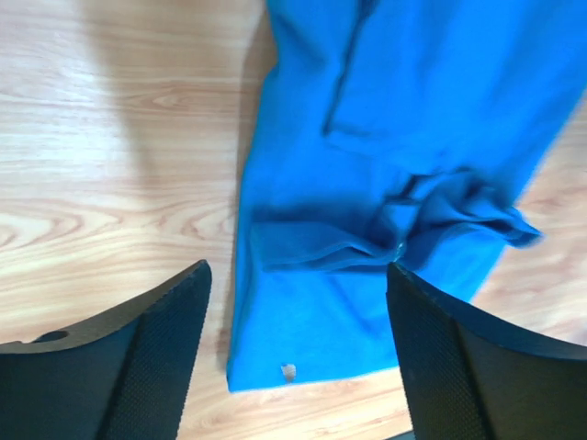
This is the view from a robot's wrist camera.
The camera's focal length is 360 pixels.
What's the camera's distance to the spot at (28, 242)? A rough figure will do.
7 inches.
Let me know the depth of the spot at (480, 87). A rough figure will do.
7 inches or so.
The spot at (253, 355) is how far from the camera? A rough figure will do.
Depth: 10 inches.
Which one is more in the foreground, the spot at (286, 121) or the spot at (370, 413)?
It's the spot at (286, 121).
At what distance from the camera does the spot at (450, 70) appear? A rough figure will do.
I'd estimate 7 inches.
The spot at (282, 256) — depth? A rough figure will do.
8 inches.
